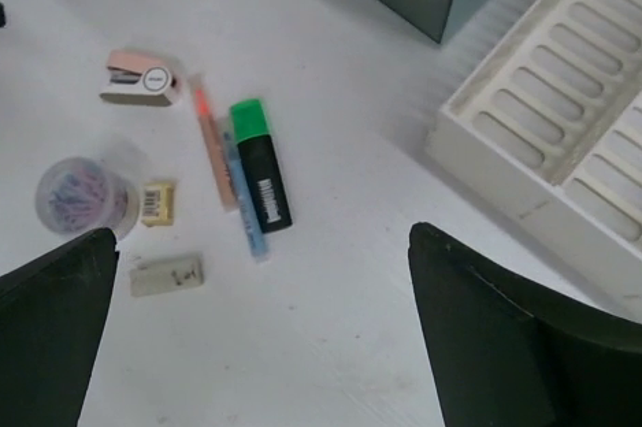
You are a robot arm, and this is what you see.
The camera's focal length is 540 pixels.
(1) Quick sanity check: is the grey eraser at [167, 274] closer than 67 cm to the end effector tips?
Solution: Yes
